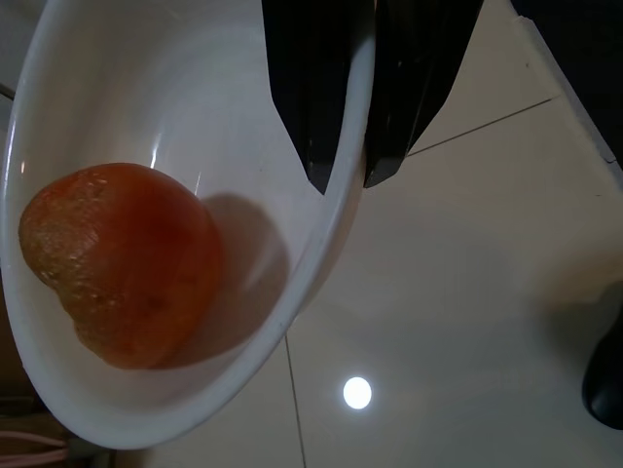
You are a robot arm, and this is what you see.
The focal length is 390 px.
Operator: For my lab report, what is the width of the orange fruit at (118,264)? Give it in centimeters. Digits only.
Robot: 5.0
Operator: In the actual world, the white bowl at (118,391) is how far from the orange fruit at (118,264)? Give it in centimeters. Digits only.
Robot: 4.2
